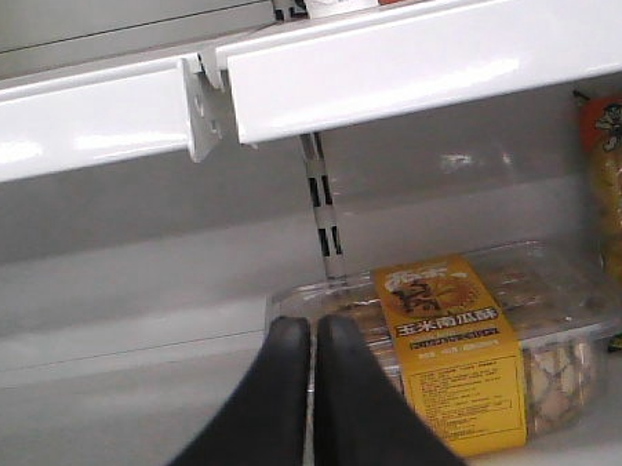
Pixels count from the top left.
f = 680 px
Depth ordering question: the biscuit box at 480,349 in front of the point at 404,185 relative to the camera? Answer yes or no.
Yes
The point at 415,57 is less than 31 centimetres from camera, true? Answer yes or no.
Yes
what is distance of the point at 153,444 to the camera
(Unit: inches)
About 21.9 inches
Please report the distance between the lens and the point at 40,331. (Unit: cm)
About 69.0 centimetres
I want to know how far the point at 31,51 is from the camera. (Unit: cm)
About 59.2 centimetres
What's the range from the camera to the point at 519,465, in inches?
About 17.4 inches
